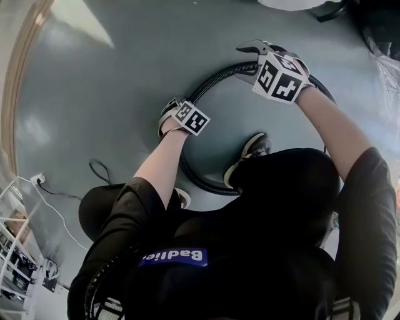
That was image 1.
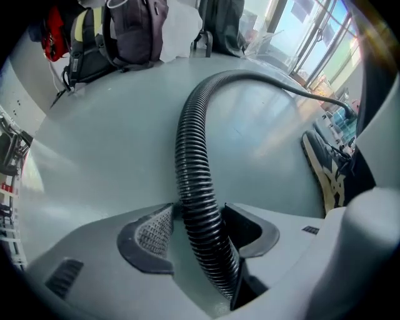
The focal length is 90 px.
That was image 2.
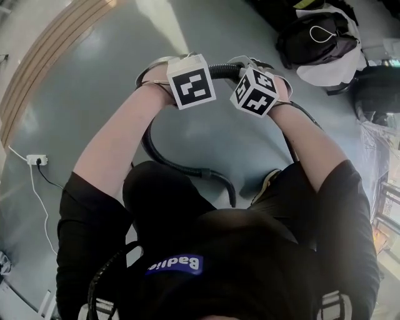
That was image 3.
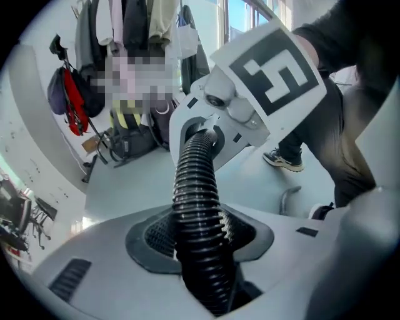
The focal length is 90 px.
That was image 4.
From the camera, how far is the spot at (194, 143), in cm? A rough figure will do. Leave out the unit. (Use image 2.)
10
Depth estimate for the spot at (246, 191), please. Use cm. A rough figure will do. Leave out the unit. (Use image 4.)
47
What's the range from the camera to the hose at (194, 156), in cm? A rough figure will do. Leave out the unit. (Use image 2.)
10
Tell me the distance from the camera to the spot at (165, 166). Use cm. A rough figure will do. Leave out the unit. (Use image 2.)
12
